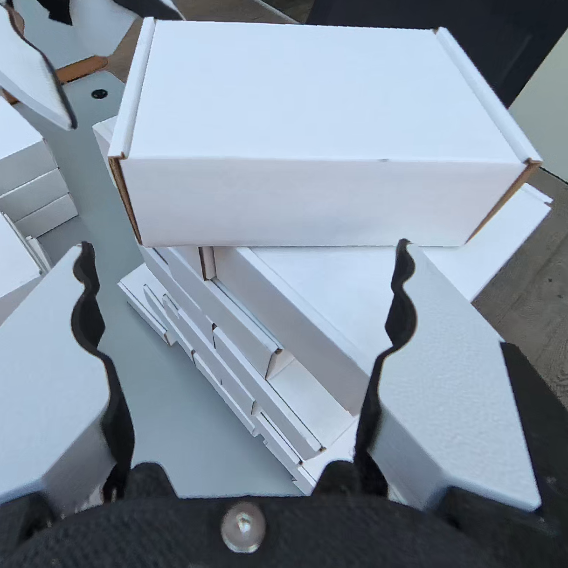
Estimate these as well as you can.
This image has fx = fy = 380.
<question>Can you estimate how far the closed white box at (315, 133) is from the grey tabletop at (93, 205)?
a: 23.6 inches b: 14.9 inches</question>
<answer>a: 23.6 inches</answer>
<question>In terms of distance from the camera, by what margin does the grey tabletop at (93, 205) exceed the closed white box at (315, 133)?
a: 18.9 inches b: 9.8 inches</question>
<answer>a: 18.9 inches</answer>
<question>What's the range from the camera to the spot at pixel (16, 381)?
a: 5.8 inches b: 4.0 inches c: 2.8 inches</question>
<answer>c: 2.8 inches</answer>
<question>What's the z-distance of the spot at pixel (208, 320) from the camera?
a: 5.8 inches b: 10.9 inches c: 3.1 inches</question>
<answer>b: 10.9 inches</answer>
<question>How much farther than the spot at pixel (503, 520) is the spot at pixel (564, 55) from the camera?
a: 65.0 inches b: 37.0 inches</question>
<answer>a: 65.0 inches</answer>
